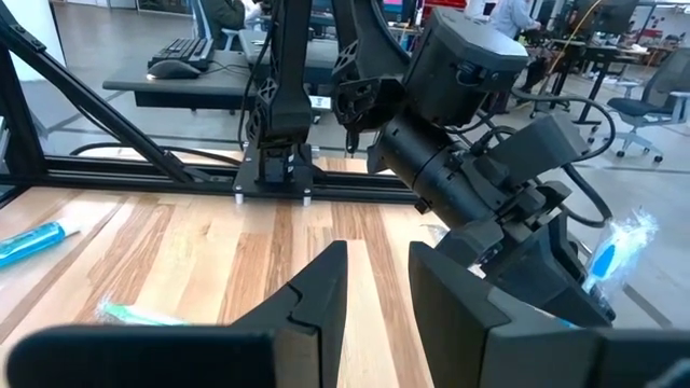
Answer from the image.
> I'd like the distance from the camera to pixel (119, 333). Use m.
approx. 0.035 metres
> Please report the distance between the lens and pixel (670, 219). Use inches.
approx. 100.9 inches
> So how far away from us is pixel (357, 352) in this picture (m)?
approx. 0.342 metres
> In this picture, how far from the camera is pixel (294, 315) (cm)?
approx. 6.1 centimetres
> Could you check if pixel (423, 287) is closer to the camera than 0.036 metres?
no
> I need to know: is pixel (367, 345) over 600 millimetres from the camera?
no
